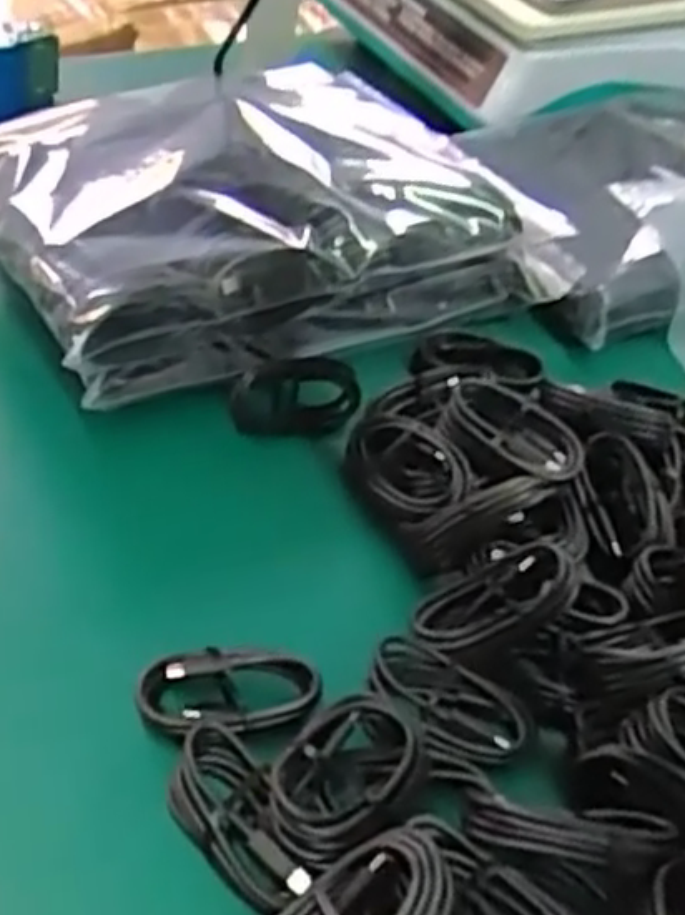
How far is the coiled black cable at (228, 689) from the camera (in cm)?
45.8
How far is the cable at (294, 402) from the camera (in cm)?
60.8
